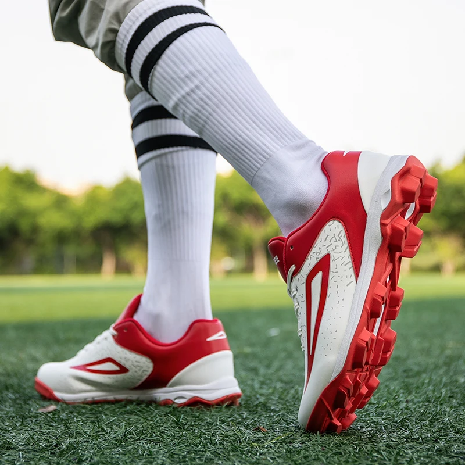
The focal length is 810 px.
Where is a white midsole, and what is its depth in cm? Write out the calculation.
Pixel: (369, 254)
Edge pixels: (334, 378), (393, 157)
Span in the image = sqrt((393 - 334)^2 + (378 - 157)^2) = 229 px
Actual span: about 20.8 cm
Distance = focal length * actual span / span in the image = 810 * 20.8 / 229 = 73.6 cm
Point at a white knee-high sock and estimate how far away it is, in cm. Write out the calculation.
Pixel: (174, 219)
Edge pixels: (158, 104), (179, 336)
Span in the image = sqrt((179 - 158)^2 + (336 - 104)^2) = 233 px
Actual span: about 28.4 cm
Distance = focal length * actual span / span in the image = 810 * 28.4 / 233 = 98.7 cm
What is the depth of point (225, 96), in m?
0.744
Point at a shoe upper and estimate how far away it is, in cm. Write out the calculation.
Pixel: (329, 265)
Edge pixels: (303, 416), (347, 153)
Span in the image = sqrt((347 - 303)^2 + (416 - 153)^2) = 267 px
Actual span: about 24.8 cm
Distance = focal length * actual span / span in the image = 810 * 24.8 / 267 = 75.2 cm
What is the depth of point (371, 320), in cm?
73.2
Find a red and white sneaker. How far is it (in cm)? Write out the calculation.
Pixel: (352, 279)
Edge pixels: (319, 430), (378, 153)
Span in the image = sqrt((378 - 319)^2 + (430 - 153)^2) = 283 px
Actual span: about 25.9 cm
Distance = focal length * actual span / span in the image = 810 * 25.9 / 283 = 74.1 cm
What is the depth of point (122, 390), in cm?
96.8
